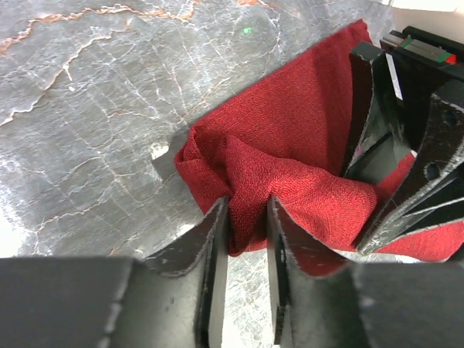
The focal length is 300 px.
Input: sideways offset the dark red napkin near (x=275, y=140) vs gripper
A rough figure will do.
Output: 17 mm to the right
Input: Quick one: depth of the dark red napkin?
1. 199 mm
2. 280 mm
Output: 1
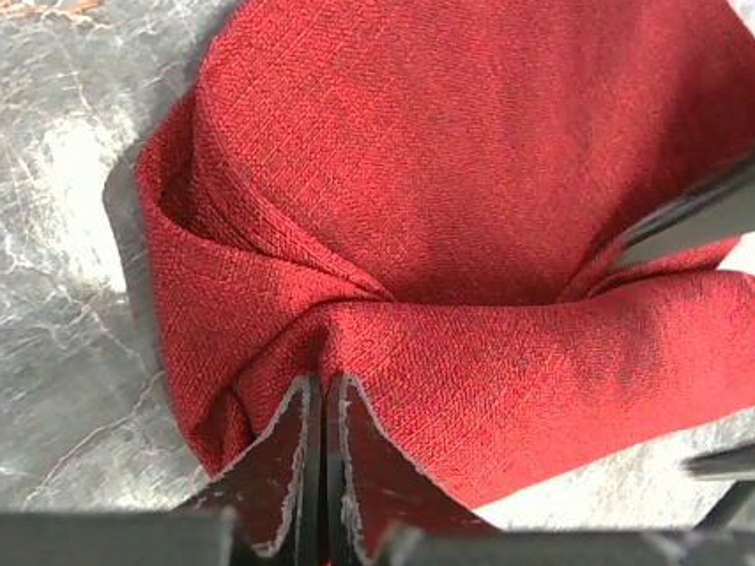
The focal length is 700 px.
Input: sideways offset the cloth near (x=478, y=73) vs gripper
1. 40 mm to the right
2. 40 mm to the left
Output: 1
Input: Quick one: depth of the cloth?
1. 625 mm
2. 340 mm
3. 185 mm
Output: 3
